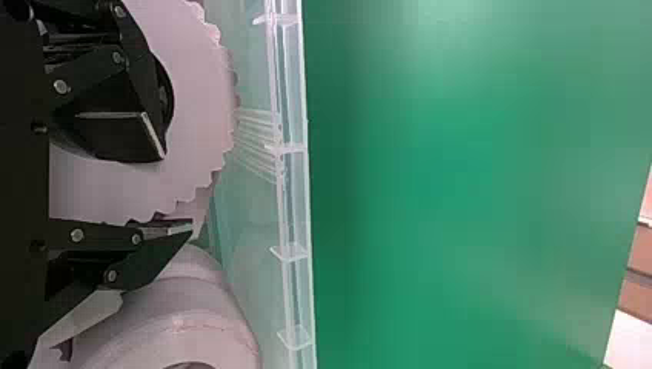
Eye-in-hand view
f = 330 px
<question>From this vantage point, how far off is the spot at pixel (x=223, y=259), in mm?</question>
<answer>It's roughly 252 millimeters from the lens.</answer>
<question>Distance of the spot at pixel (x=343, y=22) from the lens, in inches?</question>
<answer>The depth is 11.8 inches.</answer>
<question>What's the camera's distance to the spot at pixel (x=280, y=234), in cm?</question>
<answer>The depth is 14.1 centimeters.</answer>
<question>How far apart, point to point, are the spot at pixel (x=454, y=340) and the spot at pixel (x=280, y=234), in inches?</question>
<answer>It's about 17.6 inches.</answer>
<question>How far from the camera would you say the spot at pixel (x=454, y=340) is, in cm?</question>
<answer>Its depth is about 48.2 centimeters.</answer>
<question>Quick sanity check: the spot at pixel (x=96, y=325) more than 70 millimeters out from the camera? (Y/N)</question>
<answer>Y</answer>
